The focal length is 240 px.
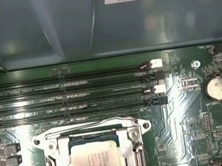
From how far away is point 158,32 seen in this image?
0.173 m

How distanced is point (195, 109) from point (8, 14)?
6.69 inches

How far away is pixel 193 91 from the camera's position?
0.218 m

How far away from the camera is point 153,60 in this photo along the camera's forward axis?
20.0 centimetres

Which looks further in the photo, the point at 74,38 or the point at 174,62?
the point at 174,62

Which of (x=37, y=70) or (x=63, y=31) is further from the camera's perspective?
(x=37, y=70)

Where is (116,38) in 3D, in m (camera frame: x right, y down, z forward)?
(0.003, -0.030, 0.171)

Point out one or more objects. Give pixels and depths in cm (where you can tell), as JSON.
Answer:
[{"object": "thin wire lever", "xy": [83, 126]}, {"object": "coin battery", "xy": [216, 87], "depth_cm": 21.4}, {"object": "cpu cover", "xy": [129, 159], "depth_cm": 19.8}, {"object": "case wall", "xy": [22, 22], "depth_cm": 11.8}]

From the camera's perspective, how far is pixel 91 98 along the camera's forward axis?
20.6 centimetres

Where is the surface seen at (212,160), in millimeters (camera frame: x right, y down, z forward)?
(89, 69, 213)

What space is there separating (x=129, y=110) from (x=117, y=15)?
0.326 feet

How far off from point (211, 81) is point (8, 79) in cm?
17.2

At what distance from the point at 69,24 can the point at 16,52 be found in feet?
0.192

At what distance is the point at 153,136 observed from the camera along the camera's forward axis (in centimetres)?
21.0

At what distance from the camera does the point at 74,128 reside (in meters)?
0.200

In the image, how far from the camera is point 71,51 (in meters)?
0.183

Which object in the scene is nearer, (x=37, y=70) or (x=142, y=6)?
(x=142, y=6)

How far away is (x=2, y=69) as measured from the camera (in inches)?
7.92
